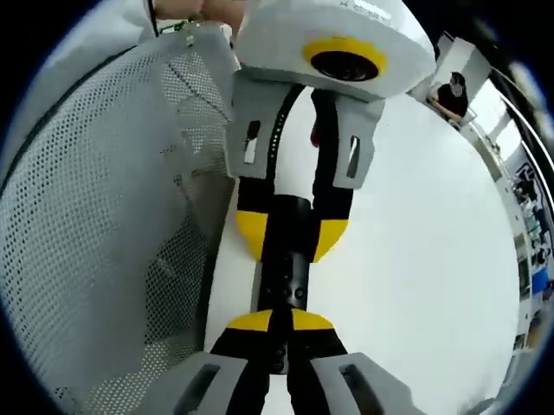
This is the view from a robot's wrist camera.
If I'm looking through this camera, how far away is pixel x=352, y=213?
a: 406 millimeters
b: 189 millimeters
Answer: b
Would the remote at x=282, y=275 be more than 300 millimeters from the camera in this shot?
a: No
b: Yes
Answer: a
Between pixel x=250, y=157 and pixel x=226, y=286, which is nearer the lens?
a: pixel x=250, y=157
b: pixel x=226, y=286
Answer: b
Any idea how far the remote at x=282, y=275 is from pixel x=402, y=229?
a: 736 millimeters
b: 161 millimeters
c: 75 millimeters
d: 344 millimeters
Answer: b
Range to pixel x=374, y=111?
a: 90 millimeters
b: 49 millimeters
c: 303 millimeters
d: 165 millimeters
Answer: a
